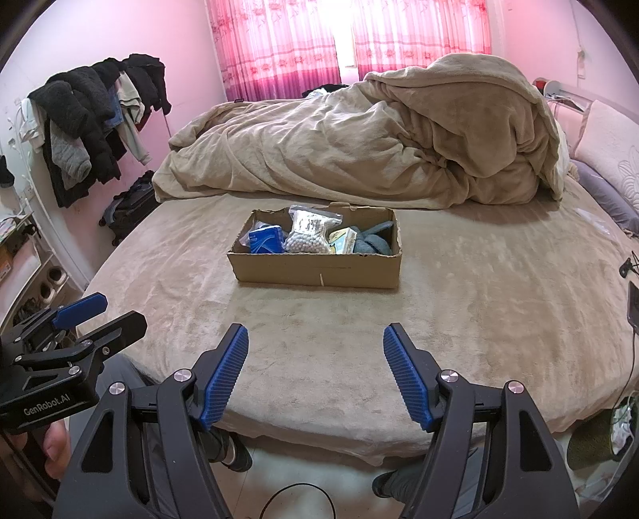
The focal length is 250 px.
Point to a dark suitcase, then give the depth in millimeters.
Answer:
[128, 208], 1212 millimeters

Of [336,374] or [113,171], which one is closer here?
[336,374]

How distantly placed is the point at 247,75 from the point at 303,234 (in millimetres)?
2916

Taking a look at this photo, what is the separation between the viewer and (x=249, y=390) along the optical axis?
0.28m

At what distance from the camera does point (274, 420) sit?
262mm

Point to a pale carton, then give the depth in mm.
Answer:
(342, 240), 352 mm

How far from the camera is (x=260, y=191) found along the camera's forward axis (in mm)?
657

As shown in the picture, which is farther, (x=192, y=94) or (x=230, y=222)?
(x=192, y=94)

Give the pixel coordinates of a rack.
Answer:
[18,261]

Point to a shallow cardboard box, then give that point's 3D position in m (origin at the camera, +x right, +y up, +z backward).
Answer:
[316, 272], at (0.000, -0.015, -0.348)

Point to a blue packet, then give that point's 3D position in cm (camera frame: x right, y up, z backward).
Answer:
[266, 238], at (-7.5, 3.5, -36.7)

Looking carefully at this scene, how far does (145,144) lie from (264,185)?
1.64 metres

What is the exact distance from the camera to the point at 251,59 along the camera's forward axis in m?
2.04

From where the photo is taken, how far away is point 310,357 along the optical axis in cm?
29.8

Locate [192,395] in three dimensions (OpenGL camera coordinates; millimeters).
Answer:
(-45, -48, -71)

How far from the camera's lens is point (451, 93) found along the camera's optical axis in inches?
12.49

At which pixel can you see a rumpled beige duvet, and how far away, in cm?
(360, 140), 46.6 cm

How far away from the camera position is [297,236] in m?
0.35

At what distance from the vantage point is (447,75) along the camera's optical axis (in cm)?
29.3

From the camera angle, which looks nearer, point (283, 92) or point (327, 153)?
point (327, 153)

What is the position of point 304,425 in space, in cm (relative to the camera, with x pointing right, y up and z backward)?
(-1.4, -20.0, -25.3)

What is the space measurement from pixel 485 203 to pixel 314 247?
0.47 meters

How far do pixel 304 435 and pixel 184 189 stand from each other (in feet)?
2.58
